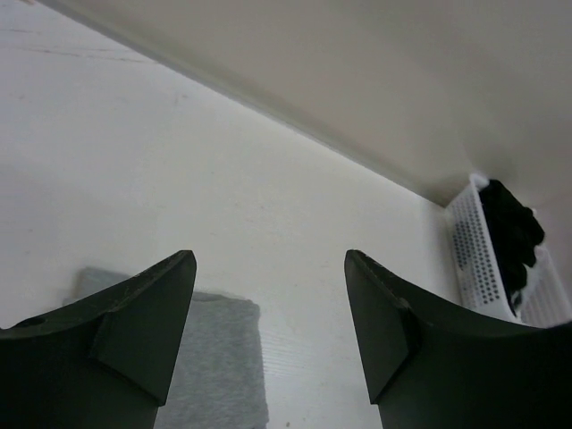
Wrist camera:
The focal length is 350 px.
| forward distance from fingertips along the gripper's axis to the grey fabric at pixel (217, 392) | 9 mm |
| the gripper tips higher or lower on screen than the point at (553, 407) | Higher |
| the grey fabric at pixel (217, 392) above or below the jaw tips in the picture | Below |
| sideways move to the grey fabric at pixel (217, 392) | Left by 60 mm |
